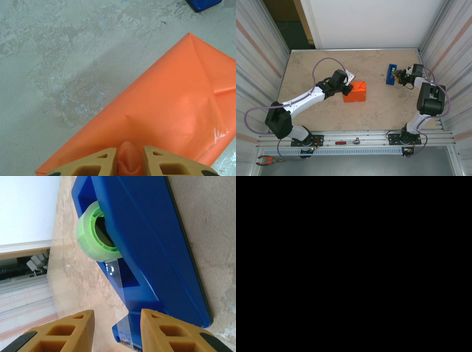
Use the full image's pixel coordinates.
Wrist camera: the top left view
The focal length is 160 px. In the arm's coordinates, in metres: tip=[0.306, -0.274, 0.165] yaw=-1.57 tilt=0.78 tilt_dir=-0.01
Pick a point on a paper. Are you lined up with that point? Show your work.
Paper: pixel (174, 101)
Spot straight below the gripper: (129, 153)
Offset right in the image ≈ 0.028 m
Offset up in the image ≈ 0.030 m
Image right, in the arm's axes = (cos(yaw), sin(yaw)) = (cos(-1.57), sin(-1.57)) = (0.001, -1.000)
Image up, in the arm's axes = (-sin(yaw), cos(yaw)) = (1.000, 0.001)
Move = offset right × image right + offset up × image up = 0.028 × (0.001, -1.000) + 0.030 × (1.000, 0.001) = (0.030, -0.028) m
New position = tip + move = (0.306, -0.274) + (0.030, -0.028) = (0.336, -0.302) m
Distance to move = √(0.030² + (-0.028)²) = 0.041 m
Lined up (within 0.02 m)? 0.041 ≥ 0.02, so no
